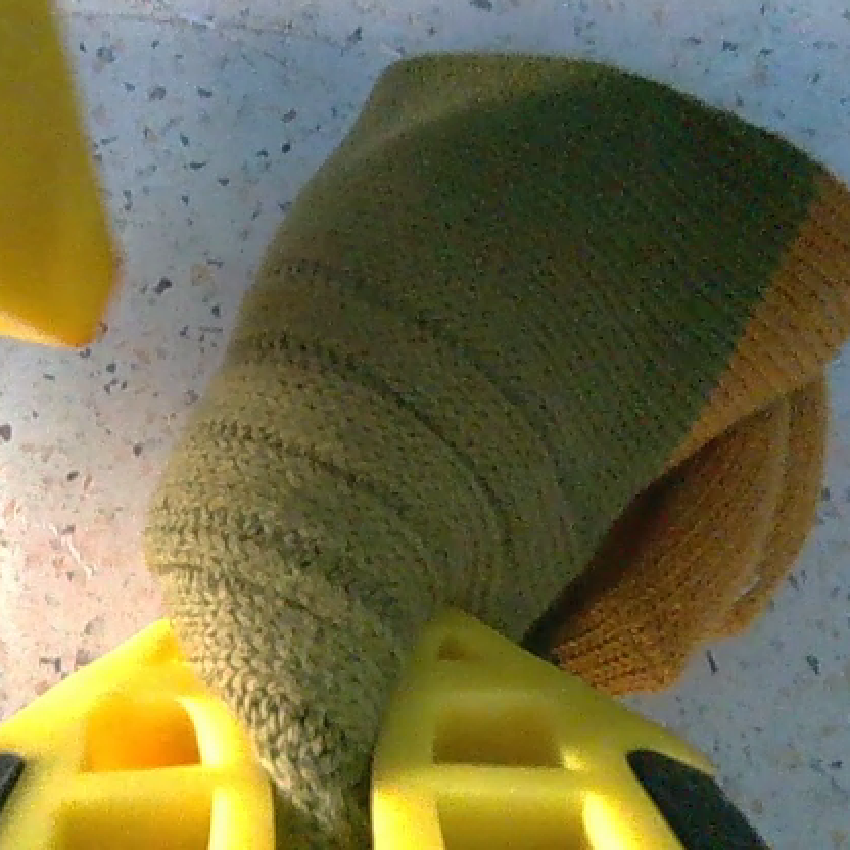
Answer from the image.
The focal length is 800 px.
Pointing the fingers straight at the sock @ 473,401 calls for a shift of 0.6 in right and 1.3 in up.
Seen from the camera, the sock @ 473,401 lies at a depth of 3.2 in.
